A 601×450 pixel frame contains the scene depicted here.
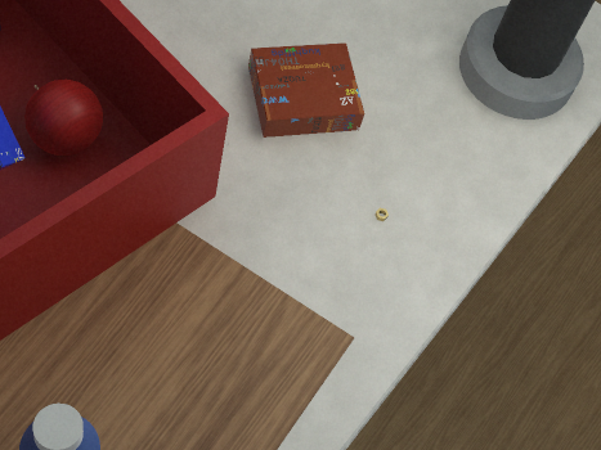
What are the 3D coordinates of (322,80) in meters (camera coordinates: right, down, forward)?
(0.019, -0.126, 1.028)

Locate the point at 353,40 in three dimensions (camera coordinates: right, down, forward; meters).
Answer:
(0.049, -0.171, 1.090)

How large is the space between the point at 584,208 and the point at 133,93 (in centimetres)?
111.0

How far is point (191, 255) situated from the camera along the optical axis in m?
0.953

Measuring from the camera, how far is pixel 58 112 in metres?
0.929

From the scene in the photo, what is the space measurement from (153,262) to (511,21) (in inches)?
14.67

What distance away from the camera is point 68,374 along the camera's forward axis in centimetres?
88.7

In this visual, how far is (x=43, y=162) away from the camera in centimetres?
97.2

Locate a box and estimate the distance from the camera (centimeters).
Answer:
[305,89], 102.0 centimeters

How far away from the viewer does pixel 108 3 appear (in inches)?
36.02

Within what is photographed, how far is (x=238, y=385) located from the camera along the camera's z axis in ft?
2.963

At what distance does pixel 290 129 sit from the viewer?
1017 mm

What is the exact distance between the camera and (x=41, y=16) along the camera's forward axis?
1.023 metres
